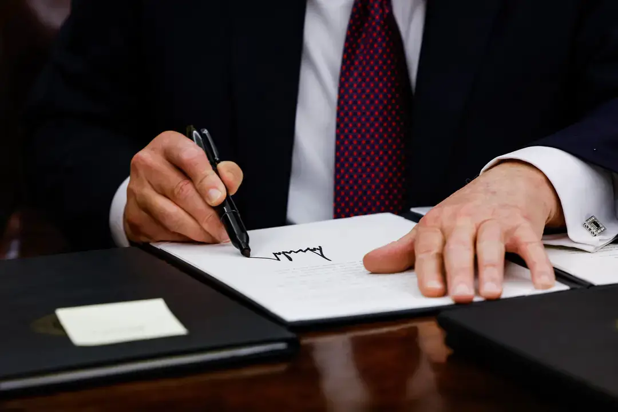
Between the surface at (423,51) and the open folder @ (322,272), the nearer to the camera turns out to be the open folder @ (322,272).
Measured from the camera, the farther of the surface at (549,311) and the black pen @ (229,202) is the black pen @ (229,202).
Along the camera's viewing axis, the pen clip @ (205,145) is 0.956 m out.
The camera depth at the surface at (355,335) is 0.709 m.
The camera depth at the surface at (349,122) is 1.123 m.
The Euclidean distance from the pen clip @ (205,145) to the black pen @ (229,202) measures 0.068 m.
The segment joining the surface at (549,311) and the open folder @ (322,272) has a length of 0.178 m.
